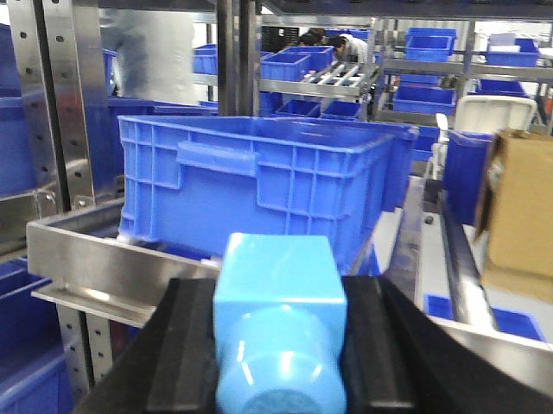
please estimate depth for the surface at (532, 365)
In cm, please. Round it.
Answer:
43
Could you work out the distance between the surface at (326, 301) and the surface at (117, 305) (cm)? Round it.
Answer:
52
What's the distance to the surface at (317, 400) from the camera position (cm)? Round it.
Answer:
8
How far is the surface at (117, 305) from where the picture was taken (cm)? Round it.
Answer:
55
How much further from the camera does the surface at (216, 359) appear to be than the surface at (484, 398) (cm)? Round it.
Answer:
2
What distance separates the surface at (326, 301) from the camera (cm)? Round it.
Answer:
10
